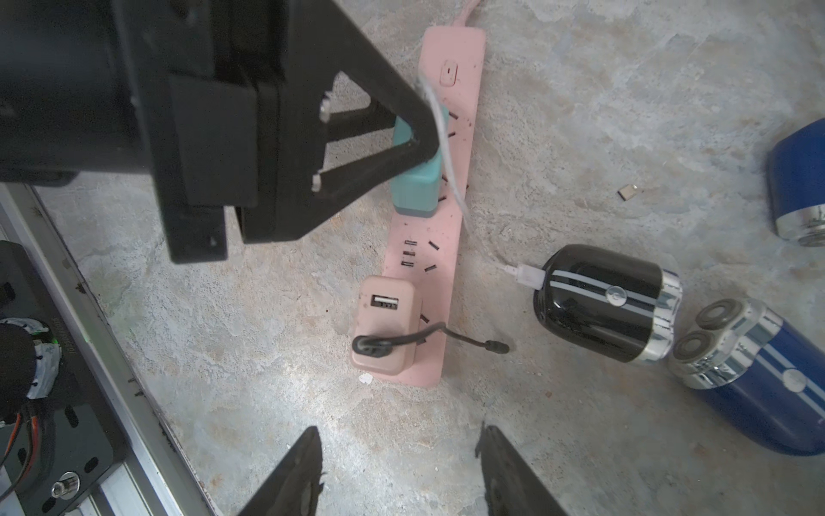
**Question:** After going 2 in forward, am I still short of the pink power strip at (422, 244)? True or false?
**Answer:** True

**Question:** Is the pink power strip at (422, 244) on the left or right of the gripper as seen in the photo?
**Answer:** Right

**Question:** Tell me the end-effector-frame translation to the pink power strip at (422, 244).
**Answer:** Right by 0.5 in, up by 0.8 in, forward by 4.3 in

